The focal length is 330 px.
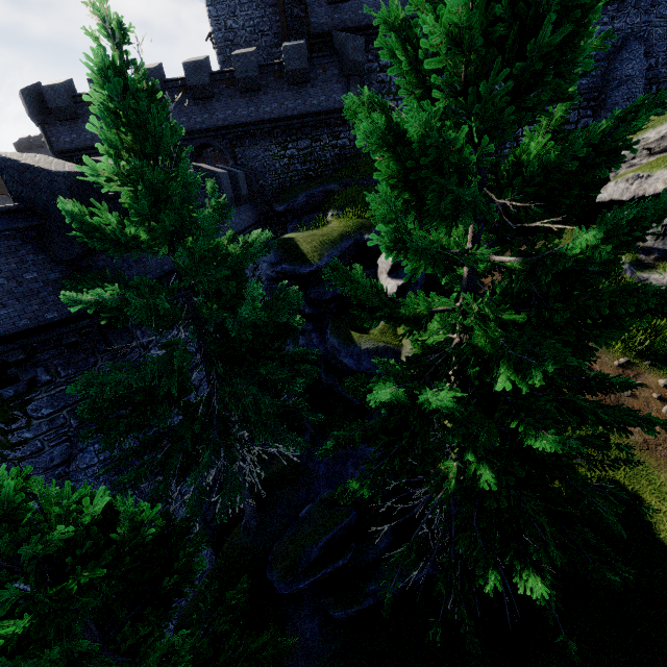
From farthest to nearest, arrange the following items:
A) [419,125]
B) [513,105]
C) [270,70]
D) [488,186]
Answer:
[270,70]
[488,186]
[513,105]
[419,125]

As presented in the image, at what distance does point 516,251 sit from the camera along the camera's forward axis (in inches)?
164

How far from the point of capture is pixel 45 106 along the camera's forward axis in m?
21.2

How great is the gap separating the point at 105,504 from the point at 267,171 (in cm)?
2279

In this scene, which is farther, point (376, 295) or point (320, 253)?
point (320, 253)

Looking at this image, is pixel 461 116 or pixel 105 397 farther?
pixel 105 397

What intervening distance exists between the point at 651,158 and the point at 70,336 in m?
18.4

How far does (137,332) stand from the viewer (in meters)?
10.4

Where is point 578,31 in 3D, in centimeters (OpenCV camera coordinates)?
(210, -258, 285)

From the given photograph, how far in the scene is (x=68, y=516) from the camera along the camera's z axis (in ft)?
12.5

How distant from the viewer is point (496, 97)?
10.7 ft

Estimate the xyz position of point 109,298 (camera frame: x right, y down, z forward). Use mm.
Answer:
(-3784, -591, 5645)

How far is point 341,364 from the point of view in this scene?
14.7 m

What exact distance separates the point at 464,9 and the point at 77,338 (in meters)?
9.93

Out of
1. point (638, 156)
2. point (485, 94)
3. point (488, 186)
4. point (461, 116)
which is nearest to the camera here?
point (485, 94)

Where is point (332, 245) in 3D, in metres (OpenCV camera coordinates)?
(-0.02, -3.98, 15.08)

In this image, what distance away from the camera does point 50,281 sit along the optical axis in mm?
7777

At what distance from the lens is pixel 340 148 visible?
22219 mm

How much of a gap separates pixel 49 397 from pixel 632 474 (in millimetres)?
14276

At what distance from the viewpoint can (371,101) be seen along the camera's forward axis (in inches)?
126

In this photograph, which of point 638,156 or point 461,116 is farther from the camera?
point 638,156

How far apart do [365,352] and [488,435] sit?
9.11 metres

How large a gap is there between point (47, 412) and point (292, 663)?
342 inches
